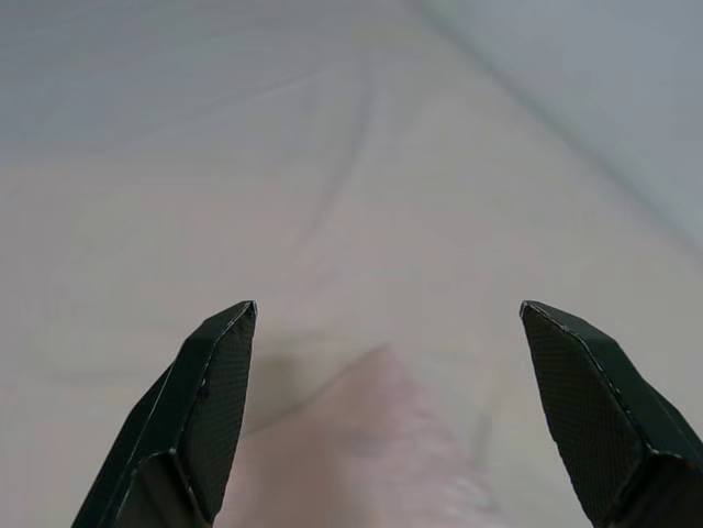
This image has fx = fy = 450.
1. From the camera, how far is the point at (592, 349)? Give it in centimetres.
about 8.1 cm
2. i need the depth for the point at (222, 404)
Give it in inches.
about 3.2 in
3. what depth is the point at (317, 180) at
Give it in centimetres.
about 36.8 cm
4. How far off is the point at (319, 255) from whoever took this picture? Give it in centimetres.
about 30.5 cm
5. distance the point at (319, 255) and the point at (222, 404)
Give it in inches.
about 8.9 in
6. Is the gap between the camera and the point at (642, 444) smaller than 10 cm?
yes
